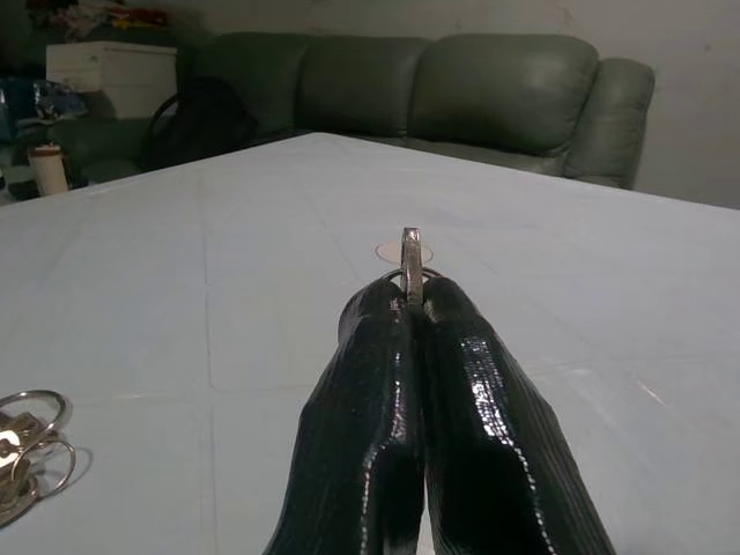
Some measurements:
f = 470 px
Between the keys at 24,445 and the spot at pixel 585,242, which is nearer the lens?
the keys at 24,445
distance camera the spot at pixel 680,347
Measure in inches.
11.8 in
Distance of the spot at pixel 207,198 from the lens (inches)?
20.5 in
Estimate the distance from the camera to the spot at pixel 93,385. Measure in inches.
9.4 in
